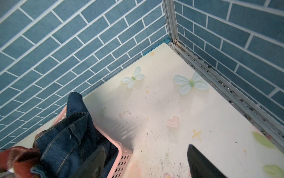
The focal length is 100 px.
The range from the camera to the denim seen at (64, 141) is 8.7 inches.
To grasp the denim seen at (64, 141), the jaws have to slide left.
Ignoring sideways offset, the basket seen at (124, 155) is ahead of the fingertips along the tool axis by 4.2 inches.
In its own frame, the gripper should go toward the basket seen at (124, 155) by 2.0 inches to the left and 6.8 inches down.
